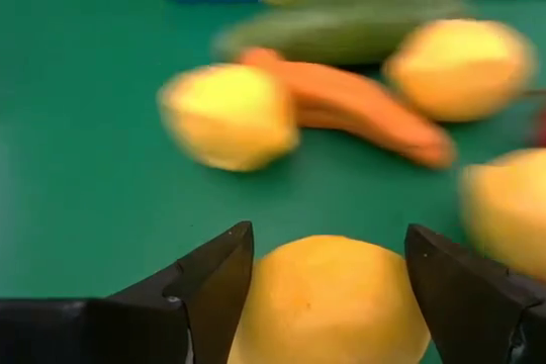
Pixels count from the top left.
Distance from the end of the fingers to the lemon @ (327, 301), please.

2.1 centimeters

